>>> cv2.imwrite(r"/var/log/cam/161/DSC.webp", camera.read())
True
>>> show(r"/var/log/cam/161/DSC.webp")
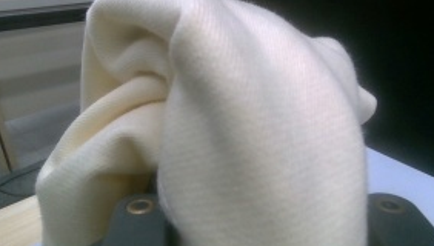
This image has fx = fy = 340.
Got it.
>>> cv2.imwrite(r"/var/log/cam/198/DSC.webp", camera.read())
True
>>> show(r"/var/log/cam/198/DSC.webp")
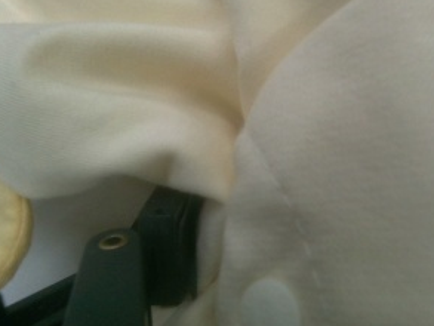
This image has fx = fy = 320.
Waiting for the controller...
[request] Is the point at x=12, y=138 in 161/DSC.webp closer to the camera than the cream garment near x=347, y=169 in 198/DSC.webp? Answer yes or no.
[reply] no
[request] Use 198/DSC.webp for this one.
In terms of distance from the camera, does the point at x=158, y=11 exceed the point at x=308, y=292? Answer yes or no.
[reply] yes
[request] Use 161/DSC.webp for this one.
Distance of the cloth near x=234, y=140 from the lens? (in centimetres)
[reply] approximately 6.4 centimeters
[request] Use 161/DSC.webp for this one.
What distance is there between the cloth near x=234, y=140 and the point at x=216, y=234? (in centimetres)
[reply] approximately 1.9 centimeters
